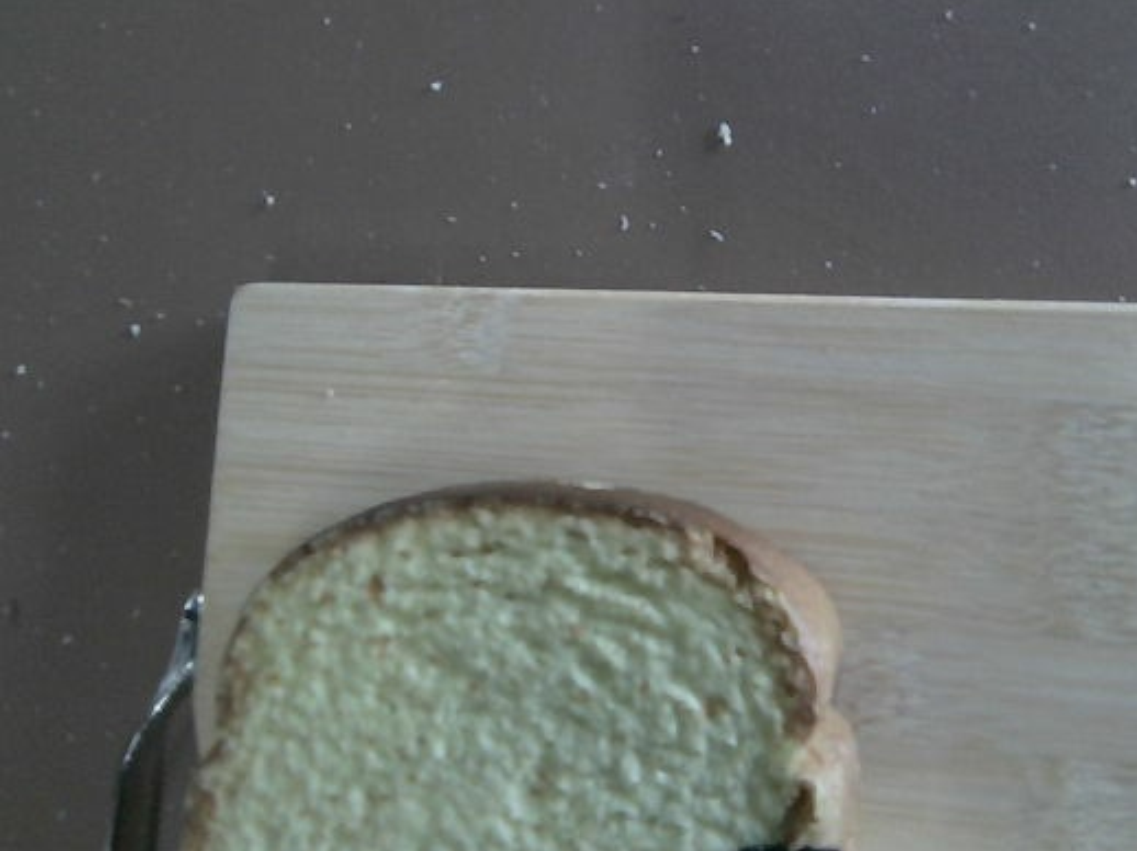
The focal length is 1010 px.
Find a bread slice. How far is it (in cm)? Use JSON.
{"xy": [499, 687], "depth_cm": 15.8}
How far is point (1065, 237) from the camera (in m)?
0.188
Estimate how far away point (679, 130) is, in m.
0.204
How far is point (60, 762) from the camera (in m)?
0.215
